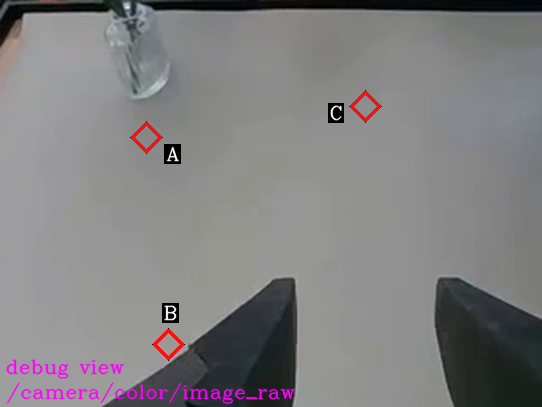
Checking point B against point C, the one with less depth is point B.
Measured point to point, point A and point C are 21.8cm apart.
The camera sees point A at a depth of 54.3cm.
